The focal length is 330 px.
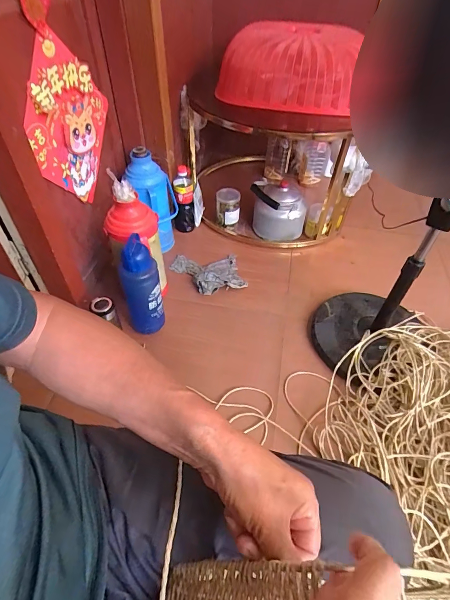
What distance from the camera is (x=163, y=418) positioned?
313 mm

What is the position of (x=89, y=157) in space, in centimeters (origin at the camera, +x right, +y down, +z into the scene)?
(-38.1, -40.1, 94.2)

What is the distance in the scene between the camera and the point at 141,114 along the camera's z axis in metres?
1.04

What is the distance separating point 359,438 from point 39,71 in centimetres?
107.4

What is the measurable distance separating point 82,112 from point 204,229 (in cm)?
61.4

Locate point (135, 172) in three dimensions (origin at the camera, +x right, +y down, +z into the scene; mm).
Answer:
(-282, -401, 1050)

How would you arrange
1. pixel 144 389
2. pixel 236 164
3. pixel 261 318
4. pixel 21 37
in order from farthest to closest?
pixel 236 164
pixel 261 318
pixel 21 37
pixel 144 389

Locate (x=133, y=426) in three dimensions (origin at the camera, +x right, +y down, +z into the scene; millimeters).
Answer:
(-90, 124, 329)

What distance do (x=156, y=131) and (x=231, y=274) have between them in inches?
20.67

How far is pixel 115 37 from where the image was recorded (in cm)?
88.1

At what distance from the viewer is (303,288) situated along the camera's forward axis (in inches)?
46.19

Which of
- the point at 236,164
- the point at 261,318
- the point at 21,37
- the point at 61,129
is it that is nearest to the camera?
the point at 21,37

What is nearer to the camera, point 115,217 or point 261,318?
point 115,217

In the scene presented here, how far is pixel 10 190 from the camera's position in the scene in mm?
672

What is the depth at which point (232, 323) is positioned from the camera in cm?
108.3

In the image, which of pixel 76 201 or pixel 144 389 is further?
pixel 76 201

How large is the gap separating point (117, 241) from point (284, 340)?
56.3 centimetres

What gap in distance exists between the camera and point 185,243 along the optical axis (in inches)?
53.43

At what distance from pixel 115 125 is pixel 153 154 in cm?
15.0

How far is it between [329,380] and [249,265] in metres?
0.51

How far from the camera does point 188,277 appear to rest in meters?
1.20

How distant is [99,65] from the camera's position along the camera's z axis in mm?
912
